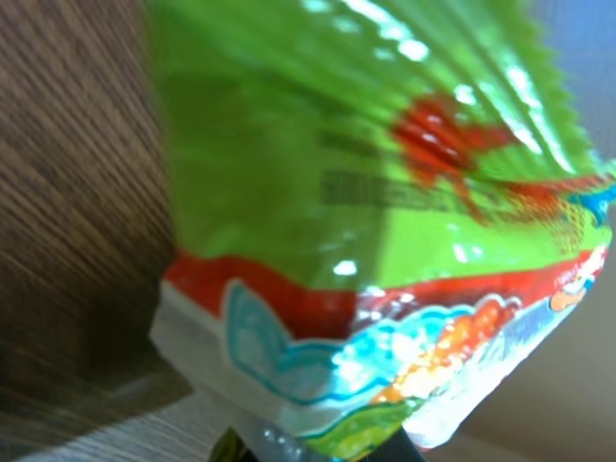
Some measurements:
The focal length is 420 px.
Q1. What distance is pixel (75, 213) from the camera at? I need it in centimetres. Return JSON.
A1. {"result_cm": 10.7}

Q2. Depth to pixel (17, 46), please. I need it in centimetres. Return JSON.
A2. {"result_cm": 8.9}

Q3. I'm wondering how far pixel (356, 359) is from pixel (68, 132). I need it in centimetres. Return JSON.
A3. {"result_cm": 8.5}

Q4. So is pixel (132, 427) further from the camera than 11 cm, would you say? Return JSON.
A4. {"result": true}

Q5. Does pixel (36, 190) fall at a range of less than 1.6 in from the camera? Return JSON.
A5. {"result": false}

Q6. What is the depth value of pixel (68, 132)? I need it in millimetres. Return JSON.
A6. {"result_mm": 101}

